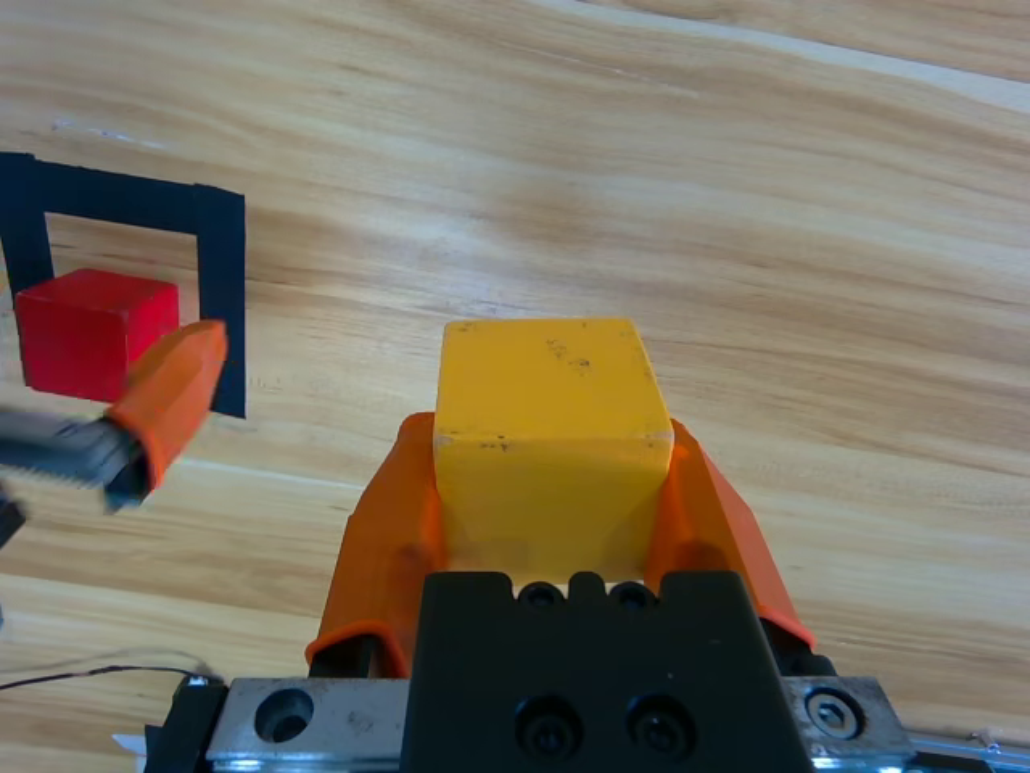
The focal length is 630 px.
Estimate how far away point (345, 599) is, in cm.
9.8
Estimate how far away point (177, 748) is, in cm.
7.6
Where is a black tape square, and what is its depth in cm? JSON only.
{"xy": [222, 274], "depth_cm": 26.6}
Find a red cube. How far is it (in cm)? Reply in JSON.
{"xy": [89, 330], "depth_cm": 23.6}
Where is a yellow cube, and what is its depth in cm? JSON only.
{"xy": [551, 422], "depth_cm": 12.1}
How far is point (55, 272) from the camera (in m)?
0.267
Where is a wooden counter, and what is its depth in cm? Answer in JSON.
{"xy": [725, 194], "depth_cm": 24.8}
